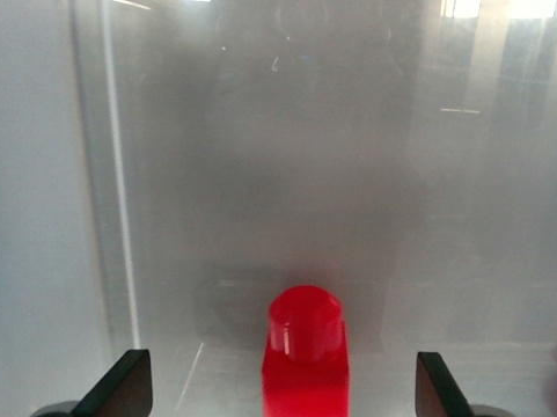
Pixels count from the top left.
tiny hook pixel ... Not in this picture.
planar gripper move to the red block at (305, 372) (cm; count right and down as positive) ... [0.8, -0.6]
